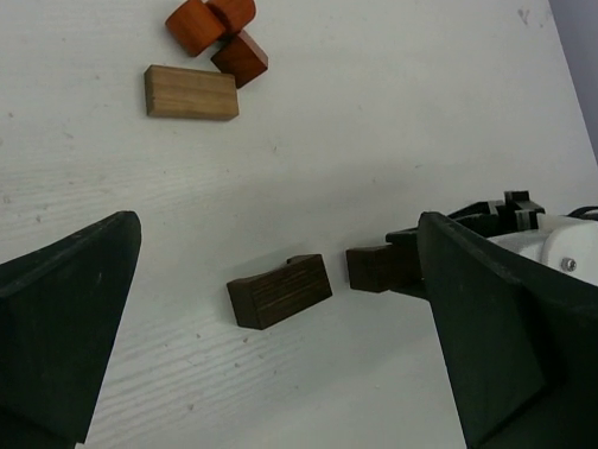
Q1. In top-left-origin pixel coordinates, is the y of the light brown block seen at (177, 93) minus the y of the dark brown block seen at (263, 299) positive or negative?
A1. negative

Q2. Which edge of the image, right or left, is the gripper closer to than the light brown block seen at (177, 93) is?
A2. right

